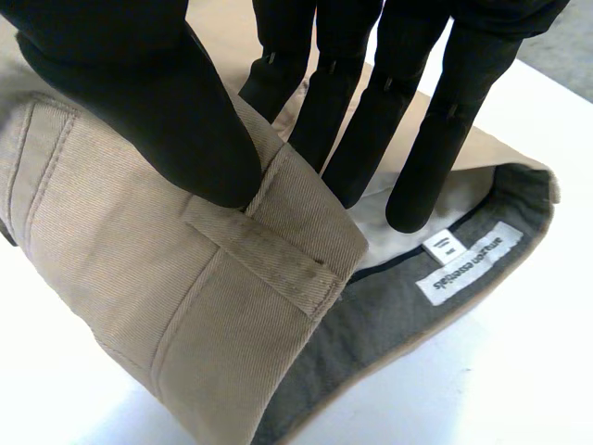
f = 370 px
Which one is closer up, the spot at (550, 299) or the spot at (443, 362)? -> Should be the spot at (443, 362).
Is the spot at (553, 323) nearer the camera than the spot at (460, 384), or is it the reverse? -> That's the spot at (460, 384).
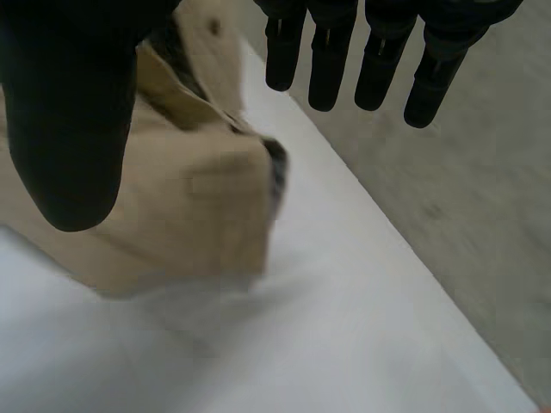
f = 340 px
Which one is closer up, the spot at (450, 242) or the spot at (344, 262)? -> Should be the spot at (344, 262).
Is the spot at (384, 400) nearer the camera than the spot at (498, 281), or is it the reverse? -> That's the spot at (384, 400).
